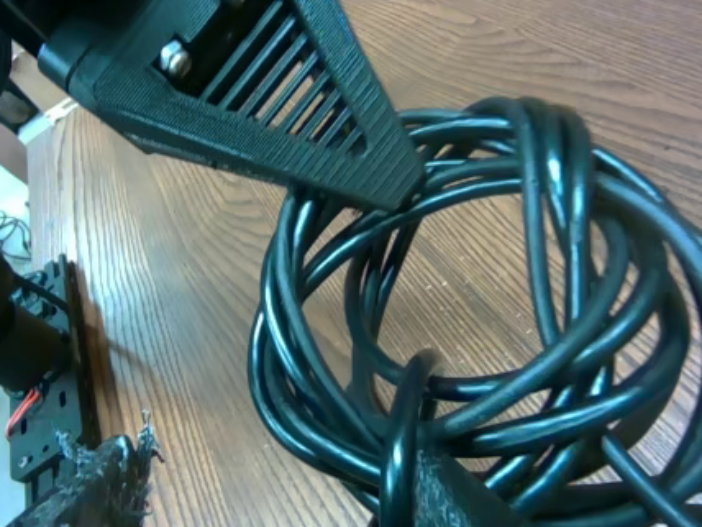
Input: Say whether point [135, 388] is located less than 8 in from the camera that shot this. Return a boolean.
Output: False
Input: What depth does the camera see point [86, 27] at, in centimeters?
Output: Roughly 10.8 cm.
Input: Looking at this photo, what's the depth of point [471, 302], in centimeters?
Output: Close to 35.9 cm.
